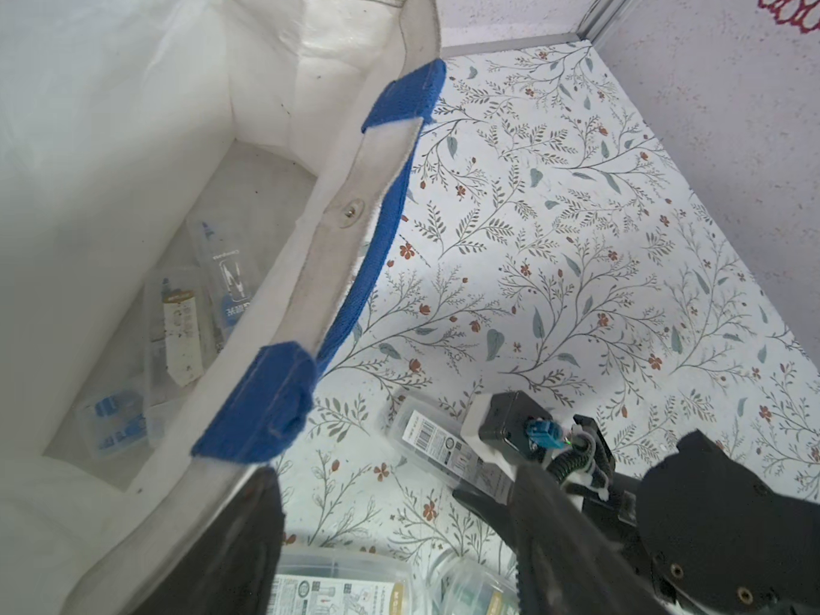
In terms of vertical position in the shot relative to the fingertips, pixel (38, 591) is further down.
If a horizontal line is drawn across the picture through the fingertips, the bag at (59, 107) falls above it.
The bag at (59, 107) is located 250 millimeters from the end effector's fingertips.
